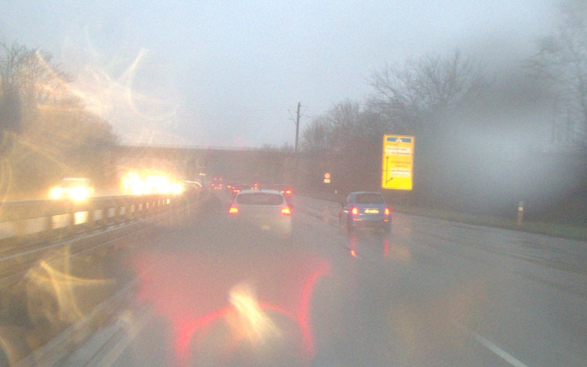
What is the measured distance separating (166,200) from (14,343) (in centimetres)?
1853

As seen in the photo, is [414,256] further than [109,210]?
Yes

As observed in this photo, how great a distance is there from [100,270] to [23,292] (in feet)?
9.42

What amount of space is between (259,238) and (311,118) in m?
43.8

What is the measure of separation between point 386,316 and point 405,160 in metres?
12.3

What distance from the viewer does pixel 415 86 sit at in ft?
197

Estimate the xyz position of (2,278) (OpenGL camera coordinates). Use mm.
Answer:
(-3019, -940, -7547)

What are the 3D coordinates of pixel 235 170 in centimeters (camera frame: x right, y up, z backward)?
(-142, 29, -1789)

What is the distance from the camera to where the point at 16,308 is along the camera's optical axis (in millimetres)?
8499

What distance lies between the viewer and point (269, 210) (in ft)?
58.7

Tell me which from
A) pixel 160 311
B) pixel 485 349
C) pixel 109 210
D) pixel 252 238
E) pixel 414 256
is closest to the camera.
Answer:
pixel 485 349

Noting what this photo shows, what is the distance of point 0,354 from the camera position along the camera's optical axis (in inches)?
250

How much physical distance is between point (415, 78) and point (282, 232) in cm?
4441

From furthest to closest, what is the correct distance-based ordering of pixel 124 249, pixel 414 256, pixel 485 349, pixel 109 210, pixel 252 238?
pixel 414 256 → pixel 252 238 → pixel 124 249 → pixel 109 210 → pixel 485 349

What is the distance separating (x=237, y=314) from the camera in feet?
57.9

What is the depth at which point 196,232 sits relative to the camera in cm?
1767

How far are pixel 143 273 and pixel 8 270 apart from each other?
4765 mm

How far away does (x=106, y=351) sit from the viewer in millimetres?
6613

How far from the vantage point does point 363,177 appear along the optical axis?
200 feet

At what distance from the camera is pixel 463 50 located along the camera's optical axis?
59324 mm

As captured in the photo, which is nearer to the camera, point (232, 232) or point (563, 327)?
point (563, 327)

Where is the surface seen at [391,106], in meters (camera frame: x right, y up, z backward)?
(8.02, 6.04, -60.47)

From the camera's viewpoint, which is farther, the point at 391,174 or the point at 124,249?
the point at 391,174
